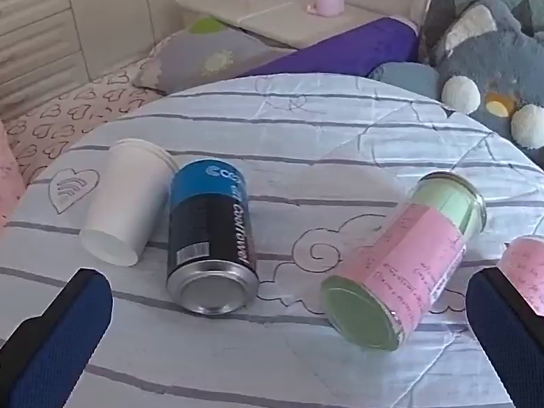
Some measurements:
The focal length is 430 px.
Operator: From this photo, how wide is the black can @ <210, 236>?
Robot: 2.4 inches
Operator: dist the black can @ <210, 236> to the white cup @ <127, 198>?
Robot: 3.6 inches
